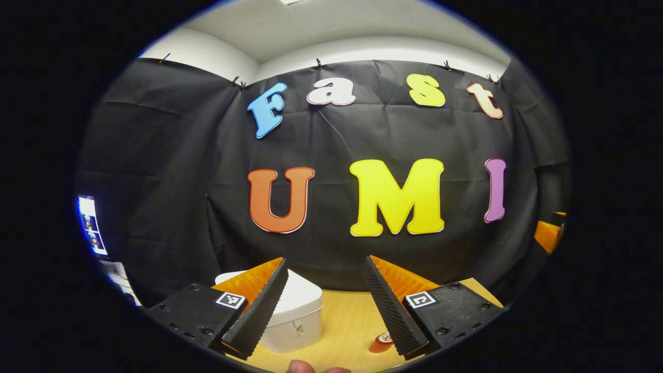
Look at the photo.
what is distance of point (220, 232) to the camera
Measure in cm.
Around 67.6 centimeters
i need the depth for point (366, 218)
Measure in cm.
Around 53.4 centimeters
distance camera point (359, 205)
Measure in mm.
Around 546 millimeters
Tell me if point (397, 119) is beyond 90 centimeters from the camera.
Nope
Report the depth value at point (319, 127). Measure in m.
Around 0.628 meters
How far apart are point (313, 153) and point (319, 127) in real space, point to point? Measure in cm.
Around 13.1 centimeters
